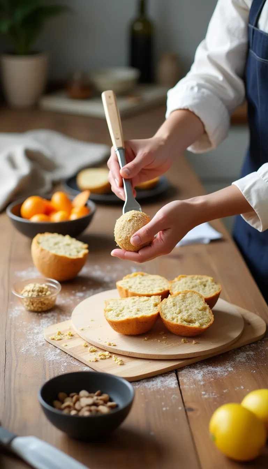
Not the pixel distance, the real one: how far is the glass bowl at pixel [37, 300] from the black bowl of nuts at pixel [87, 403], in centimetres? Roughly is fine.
roughly 32 cm
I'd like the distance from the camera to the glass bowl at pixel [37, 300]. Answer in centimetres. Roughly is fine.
Around 141 cm.
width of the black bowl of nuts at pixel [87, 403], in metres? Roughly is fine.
It measures about 0.12 m.
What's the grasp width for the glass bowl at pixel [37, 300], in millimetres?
It measures about 75 mm.
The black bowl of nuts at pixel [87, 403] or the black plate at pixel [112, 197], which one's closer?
Should be the black bowl of nuts.
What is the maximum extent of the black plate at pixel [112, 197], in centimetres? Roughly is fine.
I'd guess 23 cm.
